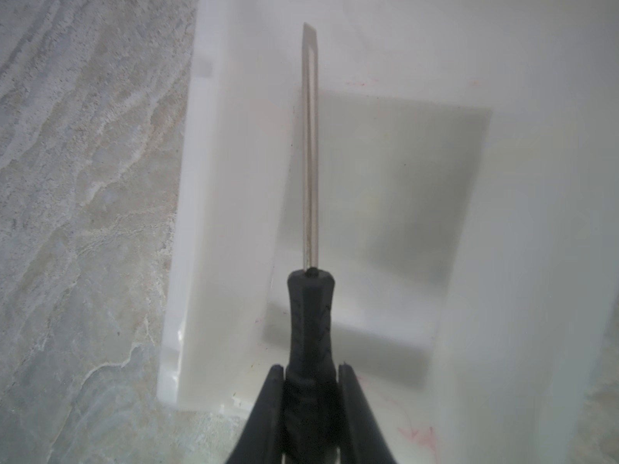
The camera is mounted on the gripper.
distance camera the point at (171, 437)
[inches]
7.7 inches.
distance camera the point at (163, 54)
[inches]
6.8 inches.
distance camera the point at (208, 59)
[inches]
3.5 inches.
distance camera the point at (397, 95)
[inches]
5.3 inches.
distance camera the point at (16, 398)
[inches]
9.2 inches.
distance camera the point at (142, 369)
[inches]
7.8 inches.
